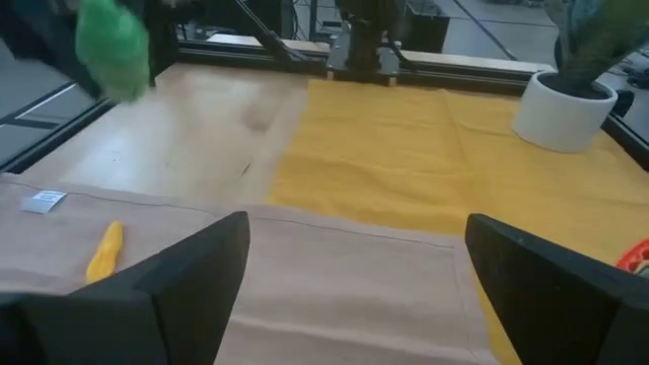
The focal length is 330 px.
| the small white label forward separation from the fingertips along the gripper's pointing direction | 18.6 cm |
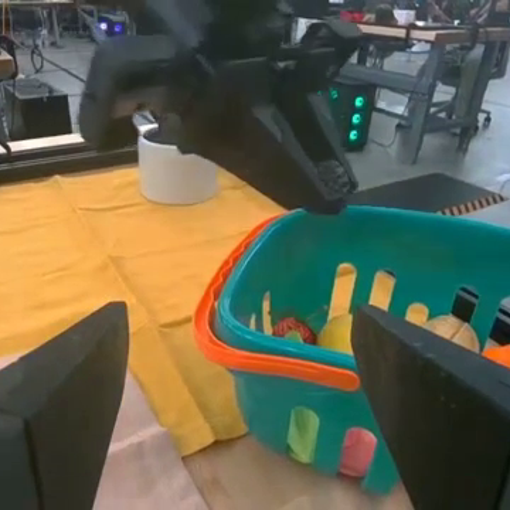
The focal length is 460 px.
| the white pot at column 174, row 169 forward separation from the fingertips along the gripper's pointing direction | 43.7 cm |
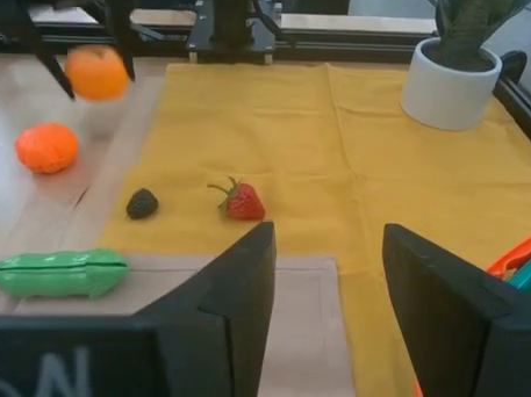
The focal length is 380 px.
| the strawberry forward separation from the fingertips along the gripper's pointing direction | 20.0 cm |
